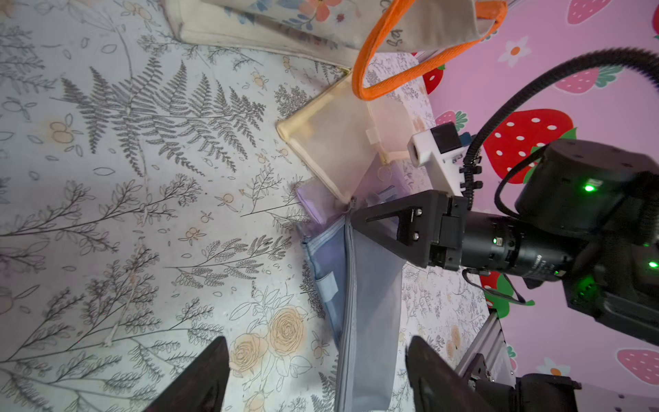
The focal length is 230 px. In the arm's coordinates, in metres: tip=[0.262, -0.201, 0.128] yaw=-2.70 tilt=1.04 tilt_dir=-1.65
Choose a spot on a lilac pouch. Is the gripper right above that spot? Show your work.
Lilac pouch: at (310, 202)
Where the gripper would land: (223, 329)
Offset right in the image ≈ 0.080 m
Offset up in the image ≈ 0.124 m
Image right, in the arm's axes = (cos(yaw), sin(yaw)) = (cos(-2.70), sin(-2.70)) = (-0.904, -0.427)
Image up, in the arm's axes = (-sin(yaw), cos(yaw)) = (0.427, -0.904)
Move = offset right × image right + offset up × image up = 0.080 × (-0.904, -0.427) + 0.124 × (0.427, -0.904) = (-0.019, -0.146) m
Target = tip + move = (0.262, -0.201) + (-0.019, -0.146) = (0.243, -0.347) m
Distance to move = √((-0.019)² + (-0.146)²) = 0.147 m
Lined up (within 0.02 m)? 0.147 ≥ 0.02, so no
